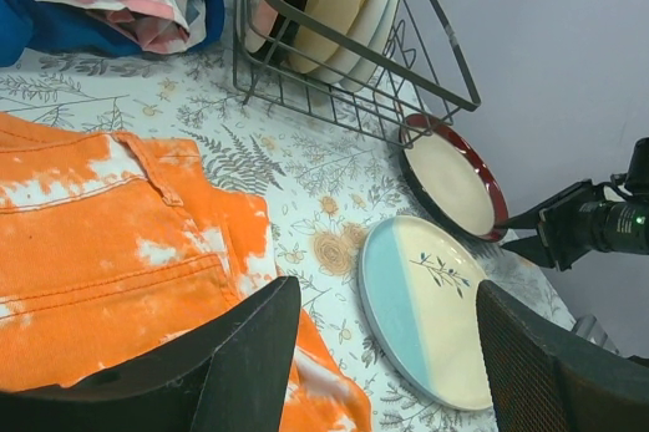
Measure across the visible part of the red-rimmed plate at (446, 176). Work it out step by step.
Physical size: about 19.0 cm
Edge pixels: (405, 127), (500, 240)
Size in pixels = sqrt((500 - 405)^2 + (240 - 127)^2) = 148 px
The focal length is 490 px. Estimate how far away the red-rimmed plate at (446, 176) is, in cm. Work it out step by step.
Depth = focal length * physical size / size in pixels = 490 * 19.0 / 148 = 62.9 cm
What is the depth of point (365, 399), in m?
0.332
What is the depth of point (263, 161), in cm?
44.2
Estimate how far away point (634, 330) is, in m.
0.719
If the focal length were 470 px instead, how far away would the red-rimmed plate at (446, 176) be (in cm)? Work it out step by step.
Depth = focal length * physical size / size in pixels = 470 * 19.0 / 148 = 60.3 cm
